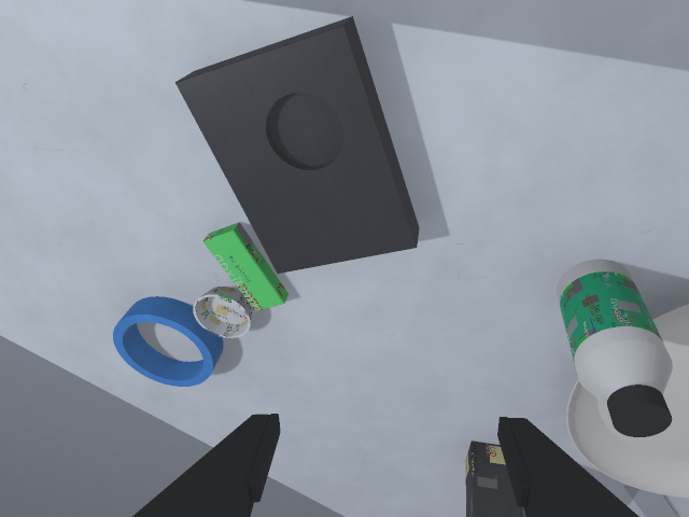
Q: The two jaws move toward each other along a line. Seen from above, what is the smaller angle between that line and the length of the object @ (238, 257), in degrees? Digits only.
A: 66
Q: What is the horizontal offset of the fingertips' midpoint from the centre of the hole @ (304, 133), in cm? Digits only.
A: 7
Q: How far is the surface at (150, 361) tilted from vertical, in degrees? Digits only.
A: 0
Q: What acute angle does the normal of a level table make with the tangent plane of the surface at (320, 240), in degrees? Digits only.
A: 90
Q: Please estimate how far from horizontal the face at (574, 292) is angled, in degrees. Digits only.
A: 90
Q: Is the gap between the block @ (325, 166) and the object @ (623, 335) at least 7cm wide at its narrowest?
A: Yes.
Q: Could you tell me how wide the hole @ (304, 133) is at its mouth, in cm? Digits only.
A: 5
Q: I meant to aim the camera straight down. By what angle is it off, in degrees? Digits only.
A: 38
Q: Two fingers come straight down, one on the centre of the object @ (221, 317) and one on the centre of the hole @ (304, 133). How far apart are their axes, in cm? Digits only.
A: 20
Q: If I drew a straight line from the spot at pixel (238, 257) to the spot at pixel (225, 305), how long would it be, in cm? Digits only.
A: 7
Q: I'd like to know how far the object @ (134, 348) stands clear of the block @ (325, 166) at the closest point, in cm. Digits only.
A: 11
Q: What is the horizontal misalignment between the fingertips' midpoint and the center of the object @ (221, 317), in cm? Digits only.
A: 23
